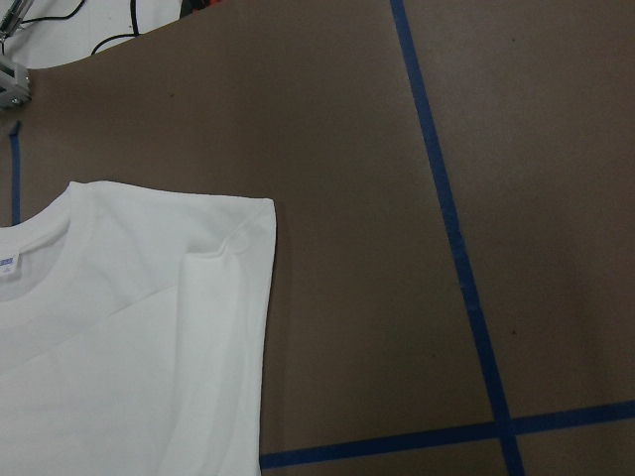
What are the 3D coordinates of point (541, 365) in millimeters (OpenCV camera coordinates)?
(143, 83, 295)

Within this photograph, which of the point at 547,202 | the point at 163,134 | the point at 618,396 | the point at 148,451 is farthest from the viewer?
the point at 163,134

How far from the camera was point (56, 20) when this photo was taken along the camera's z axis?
64.5 cm

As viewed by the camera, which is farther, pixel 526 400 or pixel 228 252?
pixel 228 252

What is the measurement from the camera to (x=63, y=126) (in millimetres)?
457

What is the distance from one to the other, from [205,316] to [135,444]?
0.379ft

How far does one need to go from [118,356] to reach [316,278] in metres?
0.182

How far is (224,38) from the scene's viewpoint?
16.64 inches

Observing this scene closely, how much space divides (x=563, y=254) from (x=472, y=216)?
63 millimetres

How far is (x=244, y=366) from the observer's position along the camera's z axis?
0.346 metres

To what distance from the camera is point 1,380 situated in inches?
16.29

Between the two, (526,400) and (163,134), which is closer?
(526,400)

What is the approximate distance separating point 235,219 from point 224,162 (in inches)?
2.14

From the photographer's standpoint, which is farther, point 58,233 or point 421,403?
point 58,233

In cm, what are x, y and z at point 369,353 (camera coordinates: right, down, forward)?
(3.6, 8.4, 32.7)

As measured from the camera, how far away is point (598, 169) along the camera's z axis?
30.9cm

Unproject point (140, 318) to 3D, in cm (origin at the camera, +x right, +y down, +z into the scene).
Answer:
(-15.0, 6.9, 38.5)

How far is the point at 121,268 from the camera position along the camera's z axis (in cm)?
40.1

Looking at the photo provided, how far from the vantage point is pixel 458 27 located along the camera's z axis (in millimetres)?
359

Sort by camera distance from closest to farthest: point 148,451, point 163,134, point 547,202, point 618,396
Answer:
1. point 618,396
2. point 547,202
3. point 148,451
4. point 163,134

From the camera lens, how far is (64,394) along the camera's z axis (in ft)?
1.283

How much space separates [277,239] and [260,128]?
0.099 m

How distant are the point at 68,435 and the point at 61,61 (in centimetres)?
49.6
